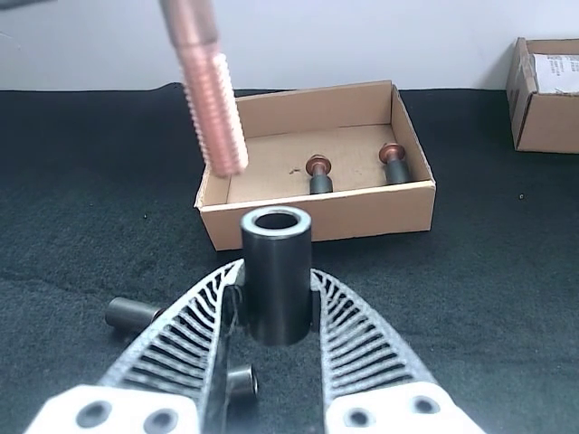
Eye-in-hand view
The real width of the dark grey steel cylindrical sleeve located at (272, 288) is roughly 1.9 cm.
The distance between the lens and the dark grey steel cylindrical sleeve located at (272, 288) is 11.9 cm.
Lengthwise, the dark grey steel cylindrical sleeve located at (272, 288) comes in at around 4.3 cm.
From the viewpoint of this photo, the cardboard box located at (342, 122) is 40.0 cm away.
